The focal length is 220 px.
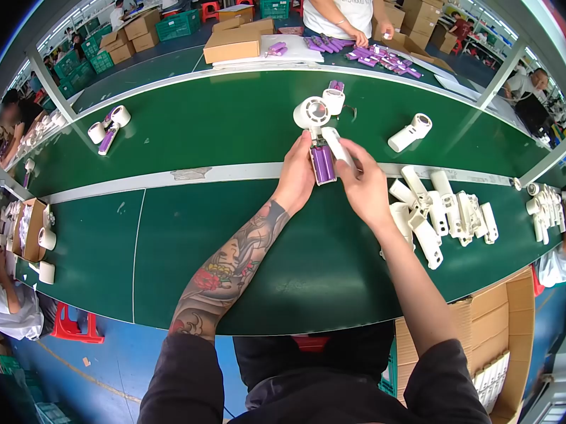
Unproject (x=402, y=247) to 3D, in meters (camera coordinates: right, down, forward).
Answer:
(0.180, 0.054, 0.292)

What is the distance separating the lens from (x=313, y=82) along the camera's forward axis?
31.12 inches

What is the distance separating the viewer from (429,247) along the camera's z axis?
0.364m

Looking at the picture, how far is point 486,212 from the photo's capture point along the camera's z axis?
1.276 ft

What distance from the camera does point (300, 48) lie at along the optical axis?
66.0 cm

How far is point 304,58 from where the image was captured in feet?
2.076

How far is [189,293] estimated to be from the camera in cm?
28.1

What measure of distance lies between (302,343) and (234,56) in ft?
3.376

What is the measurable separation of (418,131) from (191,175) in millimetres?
581

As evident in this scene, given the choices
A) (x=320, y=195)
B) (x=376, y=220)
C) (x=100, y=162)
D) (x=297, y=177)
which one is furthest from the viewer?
(x=100, y=162)

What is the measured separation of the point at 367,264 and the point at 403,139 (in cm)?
33.0

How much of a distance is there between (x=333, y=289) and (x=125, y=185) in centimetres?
50.7

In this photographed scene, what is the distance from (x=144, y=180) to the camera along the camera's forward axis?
0.435 meters

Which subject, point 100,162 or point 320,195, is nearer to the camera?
point 320,195

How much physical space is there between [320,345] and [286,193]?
0.547 metres

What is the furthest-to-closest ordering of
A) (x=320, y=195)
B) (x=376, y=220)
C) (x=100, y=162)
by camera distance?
1. (x=100, y=162)
2. (x=320, y=195)
3. (x=376, y=220)

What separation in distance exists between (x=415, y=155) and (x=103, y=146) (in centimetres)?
134.1

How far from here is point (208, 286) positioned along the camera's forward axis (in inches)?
11.27

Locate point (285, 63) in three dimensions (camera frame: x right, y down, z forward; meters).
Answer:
(0.001, -0.509, 0.620)

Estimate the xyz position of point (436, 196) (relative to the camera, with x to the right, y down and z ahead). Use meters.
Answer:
(0.350, -0.038, 0.408)

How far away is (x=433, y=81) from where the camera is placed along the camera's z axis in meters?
0.669

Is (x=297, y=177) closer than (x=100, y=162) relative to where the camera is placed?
Yes

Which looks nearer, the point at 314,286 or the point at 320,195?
the point at 314,286
